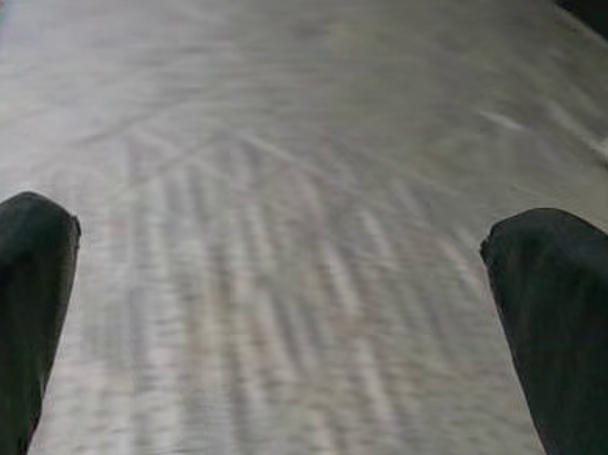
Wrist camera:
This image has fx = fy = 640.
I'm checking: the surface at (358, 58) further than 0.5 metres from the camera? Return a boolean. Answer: True
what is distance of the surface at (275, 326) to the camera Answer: About 58.8 centimetres
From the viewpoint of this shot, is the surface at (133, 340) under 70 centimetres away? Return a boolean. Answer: True
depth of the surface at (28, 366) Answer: About 7.8 centimetres
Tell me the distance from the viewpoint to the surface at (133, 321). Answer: About 55.3 centimetres
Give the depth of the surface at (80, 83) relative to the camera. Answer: About 83.2 centimetres
